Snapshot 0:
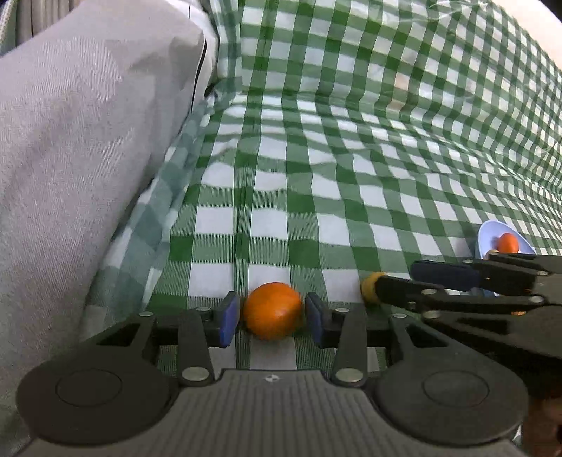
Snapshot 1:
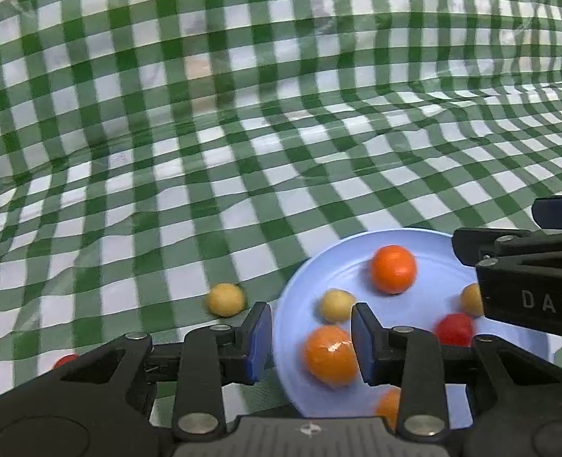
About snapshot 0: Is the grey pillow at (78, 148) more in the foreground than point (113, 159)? Yes
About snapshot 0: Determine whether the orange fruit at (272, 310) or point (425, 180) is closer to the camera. Between the orange fruit at (272, 310) and point (425, 180), the one closer to the camera is the orange fruit at (272, 310).
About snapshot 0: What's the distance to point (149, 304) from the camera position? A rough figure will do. Seen from the camera, point (149, 304) lies at a depth of 0.16 metres.
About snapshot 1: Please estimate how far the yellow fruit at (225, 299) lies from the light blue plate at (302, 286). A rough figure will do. In the real scene, the yellow fruit at (225, 299) and the light blue plate at (302, 286) are separated by 0.06 metres, point to point.
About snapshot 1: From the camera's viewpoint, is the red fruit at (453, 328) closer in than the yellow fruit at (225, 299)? Yes
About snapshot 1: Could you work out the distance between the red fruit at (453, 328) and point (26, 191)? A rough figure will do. Between the red fruit at (453, 328) and point (26, 191), the distance is 0.51 metres.
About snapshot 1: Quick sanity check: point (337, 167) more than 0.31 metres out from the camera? Yes
